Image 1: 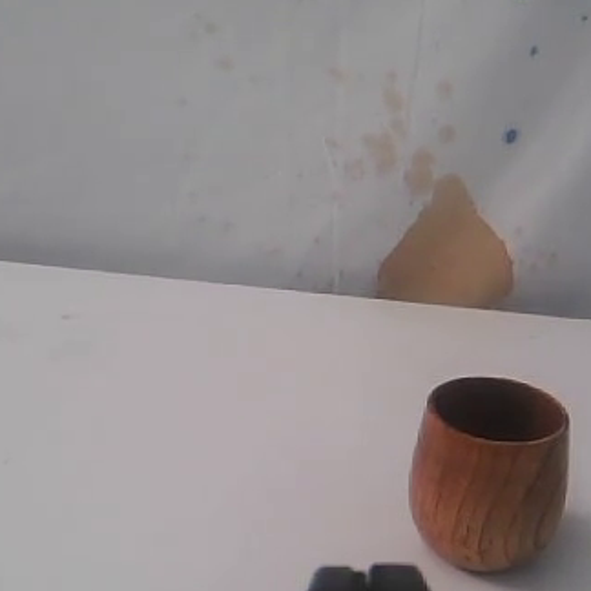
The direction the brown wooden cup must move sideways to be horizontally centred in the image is left.
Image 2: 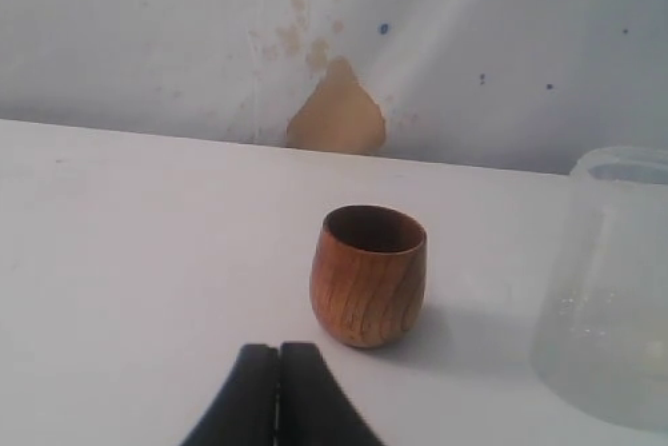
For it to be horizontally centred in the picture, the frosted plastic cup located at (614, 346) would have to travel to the left.
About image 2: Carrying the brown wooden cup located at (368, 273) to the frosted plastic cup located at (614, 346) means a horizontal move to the right in the frame.
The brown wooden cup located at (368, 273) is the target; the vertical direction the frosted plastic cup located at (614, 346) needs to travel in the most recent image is up.
